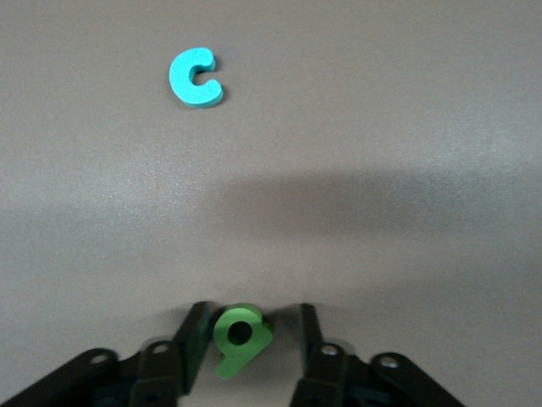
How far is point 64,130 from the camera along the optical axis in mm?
152

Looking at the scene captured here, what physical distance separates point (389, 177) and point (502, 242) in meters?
0.06

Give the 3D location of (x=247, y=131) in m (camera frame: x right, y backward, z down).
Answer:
(-0.012, -0.153, -0.035)

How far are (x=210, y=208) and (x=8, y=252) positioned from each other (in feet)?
0.32

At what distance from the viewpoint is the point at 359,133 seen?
15.3 cm

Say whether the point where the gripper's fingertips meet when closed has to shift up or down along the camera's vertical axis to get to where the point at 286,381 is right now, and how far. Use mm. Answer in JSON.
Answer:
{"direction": "down", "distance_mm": 22}

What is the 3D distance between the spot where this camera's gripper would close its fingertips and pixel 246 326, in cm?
1.1

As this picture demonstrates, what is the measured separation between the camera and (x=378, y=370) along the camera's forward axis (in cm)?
10.5

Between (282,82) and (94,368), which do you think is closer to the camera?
(94,368)

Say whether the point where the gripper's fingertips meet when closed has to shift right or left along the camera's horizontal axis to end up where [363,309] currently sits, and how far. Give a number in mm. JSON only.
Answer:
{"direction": "right", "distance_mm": 53}

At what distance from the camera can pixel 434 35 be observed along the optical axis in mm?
152

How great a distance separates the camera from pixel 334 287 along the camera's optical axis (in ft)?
0.51

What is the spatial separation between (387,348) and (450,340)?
0.102 ft

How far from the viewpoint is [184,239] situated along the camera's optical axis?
154mm

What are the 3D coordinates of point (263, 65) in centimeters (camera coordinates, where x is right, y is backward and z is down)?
(-0.5, -15.2, -6.5)

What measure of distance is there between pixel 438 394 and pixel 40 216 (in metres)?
0.17

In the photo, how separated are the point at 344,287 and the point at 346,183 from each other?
0.05 m

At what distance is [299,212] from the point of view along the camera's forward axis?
15.4 centimetres

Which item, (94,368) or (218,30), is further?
(218,30)

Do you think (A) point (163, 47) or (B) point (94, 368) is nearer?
(B) point (94, 368)

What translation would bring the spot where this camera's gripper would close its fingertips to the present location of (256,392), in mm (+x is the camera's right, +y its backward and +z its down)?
(2, 6, 27)

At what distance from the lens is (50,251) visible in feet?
0.51

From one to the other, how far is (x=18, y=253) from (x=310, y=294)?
5.50 inches

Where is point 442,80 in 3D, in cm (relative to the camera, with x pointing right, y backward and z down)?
(7.9, -15.2, -5.9)

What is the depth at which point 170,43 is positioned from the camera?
0.495 ft
